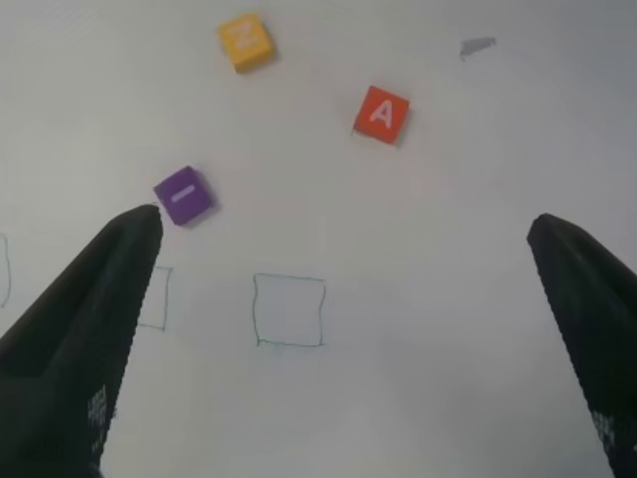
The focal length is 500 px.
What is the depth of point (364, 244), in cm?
35.6
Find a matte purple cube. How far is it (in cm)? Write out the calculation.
Location: (184, 196)
Endpoints: (172, 176), (196, 215)
Span in the image = sqrt((196 - 172)**2 + (215 - 176)**2) = 46 px
Physical span ~ 3.1 cm
Distance = focal length * physical span / span in the image = 500 * 3.1 / 46 = 33.7 cm
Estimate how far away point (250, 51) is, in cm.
34.3
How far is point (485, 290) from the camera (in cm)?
35.7
